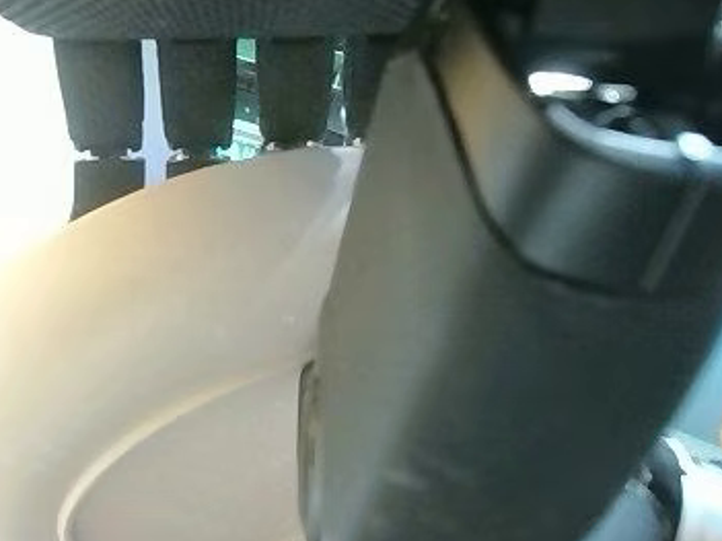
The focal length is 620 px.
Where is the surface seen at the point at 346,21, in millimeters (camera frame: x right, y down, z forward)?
(-2, -31, 77)

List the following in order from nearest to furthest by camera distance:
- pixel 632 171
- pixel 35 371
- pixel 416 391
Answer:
pixel 632 171
pixel 416 391
pixel 35 371

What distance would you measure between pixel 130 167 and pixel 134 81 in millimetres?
26

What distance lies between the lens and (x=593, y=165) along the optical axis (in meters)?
0.054

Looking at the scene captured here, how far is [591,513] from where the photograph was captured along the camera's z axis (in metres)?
0.088

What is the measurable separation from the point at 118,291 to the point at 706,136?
106mm

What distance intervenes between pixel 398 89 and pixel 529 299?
25 millimetres

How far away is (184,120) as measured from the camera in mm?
129

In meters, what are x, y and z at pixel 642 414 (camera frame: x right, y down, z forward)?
(0.030, 0.015, 0.075)

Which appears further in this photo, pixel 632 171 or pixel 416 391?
pixel 416 391

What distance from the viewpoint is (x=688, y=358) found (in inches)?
2.76

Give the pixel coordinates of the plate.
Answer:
[118,412]

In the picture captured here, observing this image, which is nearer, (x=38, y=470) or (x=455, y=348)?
(x=455, y=348)

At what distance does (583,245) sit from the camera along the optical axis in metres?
0.058

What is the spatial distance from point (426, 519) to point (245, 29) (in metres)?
0.069

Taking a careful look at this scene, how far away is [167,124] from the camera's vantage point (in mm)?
131

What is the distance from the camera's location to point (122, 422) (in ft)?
0.434

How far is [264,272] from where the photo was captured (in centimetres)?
13.1
